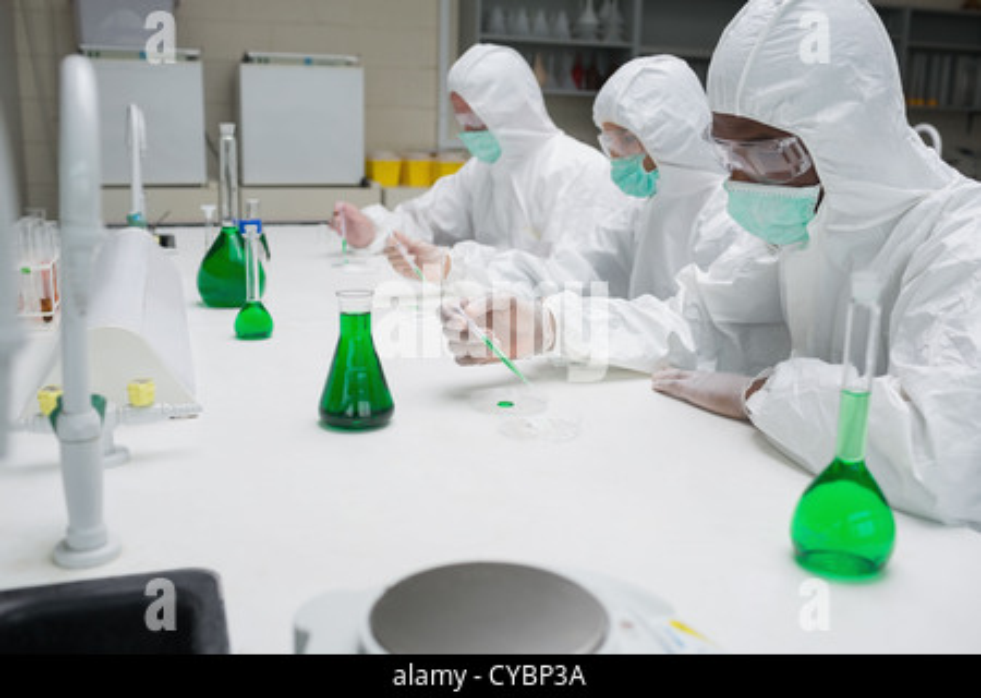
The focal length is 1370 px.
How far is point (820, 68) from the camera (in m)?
1.476
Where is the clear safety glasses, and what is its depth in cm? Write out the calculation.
Position in the image: (764, 158)
Endpoints: (709, 142), (812, 164)
Size in pixels = √((812 - 709)² + (164 - 142)²) = 105 px
True size ≈ 11.9 cm
Distance = focal length × true size / size in pixels = 1370 × 11.9 / 105 = 155.3 cm
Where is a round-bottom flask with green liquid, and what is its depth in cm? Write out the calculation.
Position in the image: (849, 485)
Endpoints: (840, 579), (866, 273)
Size in pixels = √((866 - 840)² + (579 - 273)²) = 307 px
True size ≈ 26.6 cm
Distance = focal length × true size / size in pixels = 1370 × 26.6 / 307 = 118.7 cm
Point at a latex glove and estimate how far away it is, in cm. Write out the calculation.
Position in the image: (709, 391)
Endpoints: (655, 380), (751, 395)
Size in pixels = √((751 - 655)² + (395 - 380)²) = 97 px
True size ≈ 11.1 cm
Distance = focal length × true size / size in pixels = 1370 × 11.1 / 97 = 156.8 cm
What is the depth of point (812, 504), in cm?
120.4
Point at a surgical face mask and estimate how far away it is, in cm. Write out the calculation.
Position in the image: (772, 210)
Endpoints: (729, 201), (812, 219)
Size in pixels = √((812 - 729)² + (219 - 201)²) = 85 px
True size ≈ 9.7 cm
Distance = focal length × true size / size in pixels = 1370 × 9.7 / 85 = 156.3 cm
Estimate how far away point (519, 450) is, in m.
1.438
